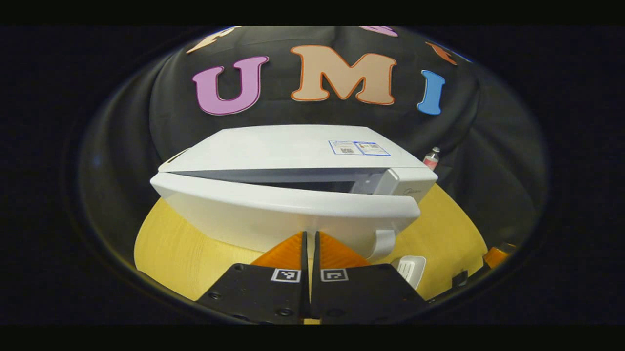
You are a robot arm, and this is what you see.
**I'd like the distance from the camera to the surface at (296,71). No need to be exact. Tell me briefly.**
Roughly 37 centimeters.

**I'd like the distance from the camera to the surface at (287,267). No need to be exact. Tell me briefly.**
Roughly 8 centimeters.

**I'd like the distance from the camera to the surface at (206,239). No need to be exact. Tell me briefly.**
Roughly 31 centimeters.

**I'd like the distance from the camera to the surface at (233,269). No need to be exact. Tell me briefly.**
Roughly 7 centimeters.

